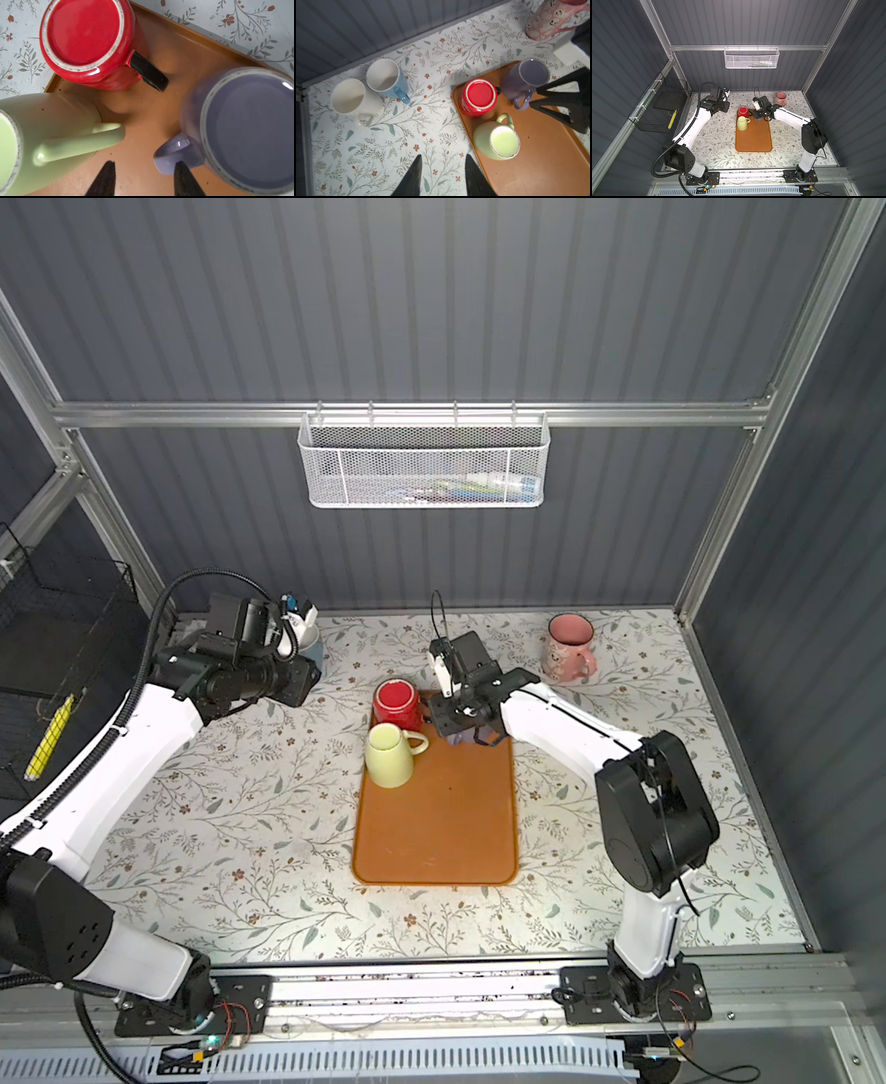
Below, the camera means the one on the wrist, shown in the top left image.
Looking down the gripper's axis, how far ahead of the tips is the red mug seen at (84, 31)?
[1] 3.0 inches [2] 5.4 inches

[1]

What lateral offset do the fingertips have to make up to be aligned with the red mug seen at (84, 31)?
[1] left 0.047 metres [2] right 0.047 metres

[1]

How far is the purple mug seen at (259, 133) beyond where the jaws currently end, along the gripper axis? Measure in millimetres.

19 millimetres

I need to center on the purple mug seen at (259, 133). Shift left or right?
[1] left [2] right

[2]

